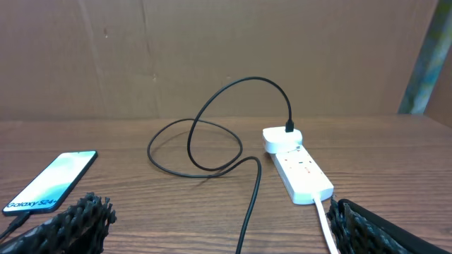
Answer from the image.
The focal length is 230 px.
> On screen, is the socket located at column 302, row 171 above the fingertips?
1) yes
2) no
1
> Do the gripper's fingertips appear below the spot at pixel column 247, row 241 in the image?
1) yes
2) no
2
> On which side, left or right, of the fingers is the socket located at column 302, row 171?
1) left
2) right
2
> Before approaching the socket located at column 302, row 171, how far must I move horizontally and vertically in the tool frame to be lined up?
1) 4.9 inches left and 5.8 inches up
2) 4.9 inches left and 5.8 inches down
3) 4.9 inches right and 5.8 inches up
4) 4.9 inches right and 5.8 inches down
4
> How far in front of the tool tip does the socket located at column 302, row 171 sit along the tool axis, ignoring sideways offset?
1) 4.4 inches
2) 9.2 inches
2
